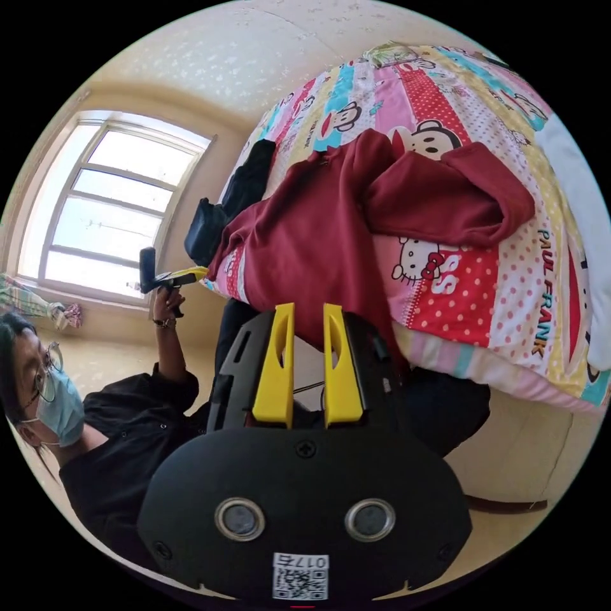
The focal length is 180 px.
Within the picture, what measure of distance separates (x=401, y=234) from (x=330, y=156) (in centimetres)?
30.7

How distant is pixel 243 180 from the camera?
0.527 meters

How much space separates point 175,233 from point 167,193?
1.607 feet

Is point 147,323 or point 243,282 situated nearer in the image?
point 243,282

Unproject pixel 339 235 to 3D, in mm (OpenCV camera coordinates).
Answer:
(59, -137, 301)

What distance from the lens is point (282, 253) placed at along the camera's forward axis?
1.283 ft

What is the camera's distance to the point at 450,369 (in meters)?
0.183

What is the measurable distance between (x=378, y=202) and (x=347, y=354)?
0.259 metres

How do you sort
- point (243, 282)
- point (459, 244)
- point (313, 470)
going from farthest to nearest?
point (243, 282), point (459, 244), point (313, 470)

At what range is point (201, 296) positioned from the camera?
1455 mm

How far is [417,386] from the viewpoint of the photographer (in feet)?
0.751

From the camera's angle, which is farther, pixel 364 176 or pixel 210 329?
pixel 210 329

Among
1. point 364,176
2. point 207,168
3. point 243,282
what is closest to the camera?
point 364,176

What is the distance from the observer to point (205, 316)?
1519 mm

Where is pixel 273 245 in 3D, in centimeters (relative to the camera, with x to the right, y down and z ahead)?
(-8.2, -16.5, 42.0)

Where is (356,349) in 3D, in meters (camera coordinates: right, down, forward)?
(0.024, 0.018, 0.084)

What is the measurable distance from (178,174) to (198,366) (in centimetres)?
184.8

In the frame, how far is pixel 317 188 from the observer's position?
35.8 cm

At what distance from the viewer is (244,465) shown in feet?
0.128

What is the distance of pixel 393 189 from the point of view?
21.0 cm

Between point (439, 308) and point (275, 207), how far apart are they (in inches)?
17.10

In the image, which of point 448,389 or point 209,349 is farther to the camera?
point 209,349

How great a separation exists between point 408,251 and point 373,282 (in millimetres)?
68
